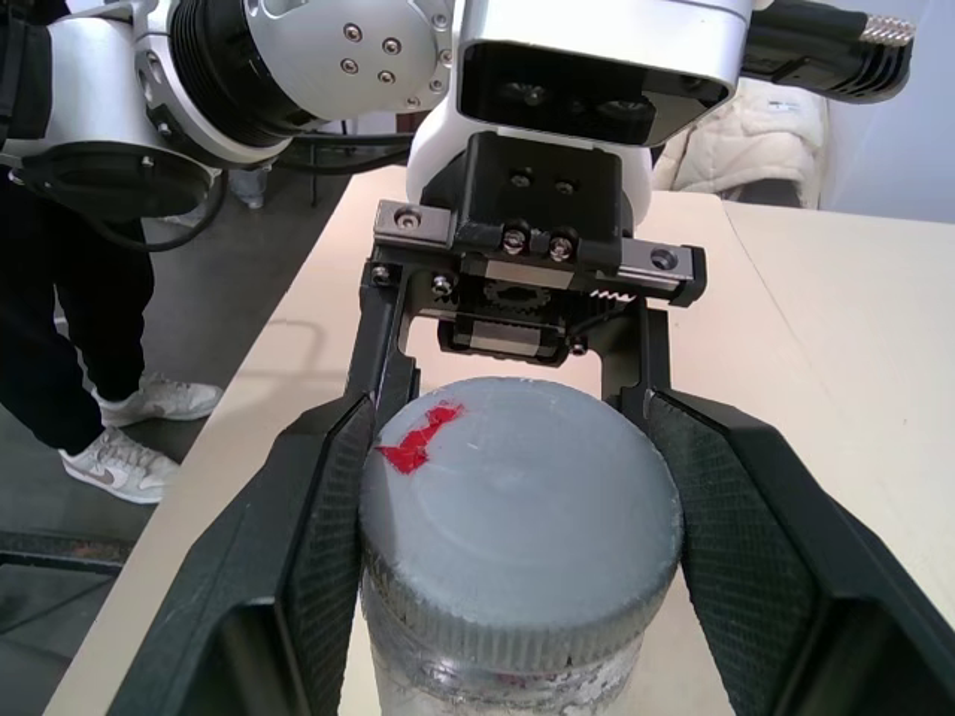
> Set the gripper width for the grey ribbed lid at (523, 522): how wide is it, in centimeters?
Best guess: 4.4 centimeters.
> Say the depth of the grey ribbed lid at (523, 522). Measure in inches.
I'd say 3.2 inches.
